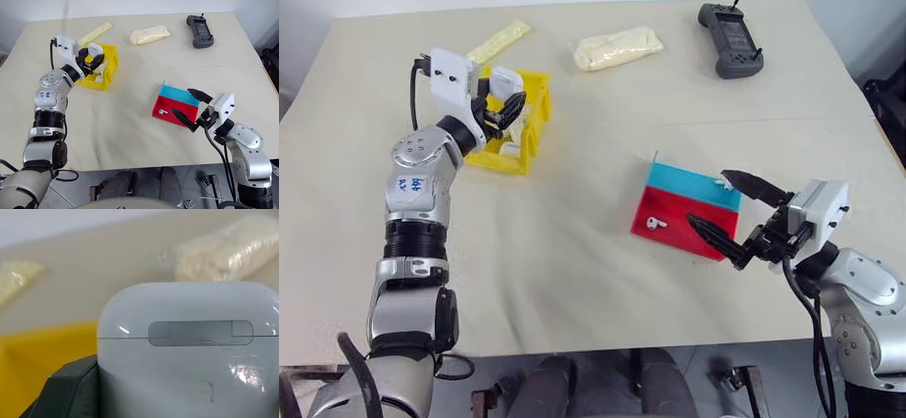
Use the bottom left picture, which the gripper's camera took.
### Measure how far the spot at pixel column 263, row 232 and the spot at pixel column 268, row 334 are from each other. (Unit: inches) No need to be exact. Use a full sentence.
As the crow flies, the spot at pixel column 263, row 232 to the spot at pixel column 268, row 334 is 15 inches.

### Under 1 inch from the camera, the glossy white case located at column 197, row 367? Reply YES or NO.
NO

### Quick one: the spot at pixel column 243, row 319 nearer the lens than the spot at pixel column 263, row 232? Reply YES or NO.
YES

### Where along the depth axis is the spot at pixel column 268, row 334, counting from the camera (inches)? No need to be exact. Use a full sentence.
The spot at pixel column 268, row 334 is at a depth of 3 inches.

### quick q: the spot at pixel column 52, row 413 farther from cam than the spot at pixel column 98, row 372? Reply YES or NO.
NO

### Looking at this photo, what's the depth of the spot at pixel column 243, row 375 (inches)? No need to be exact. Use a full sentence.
The spot at pixel column 243, row 375 lies at roughly 3 inches from the camera.

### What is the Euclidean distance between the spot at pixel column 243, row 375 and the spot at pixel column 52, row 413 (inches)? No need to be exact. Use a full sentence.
The segment joining the spot at pixel column 243, row 375 and the spot at pixel column 52, row 413 has a length of 2 inches.

